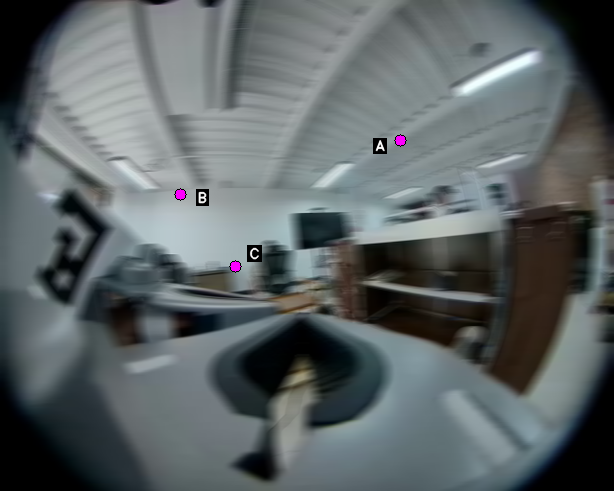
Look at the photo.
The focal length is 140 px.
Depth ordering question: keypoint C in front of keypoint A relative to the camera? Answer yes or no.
No
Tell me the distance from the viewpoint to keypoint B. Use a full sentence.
The depth of keypoint B is 274 cm.
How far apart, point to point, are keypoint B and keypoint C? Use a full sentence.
The distance separating keypoint B and keypoint C is roughly 222 cm.
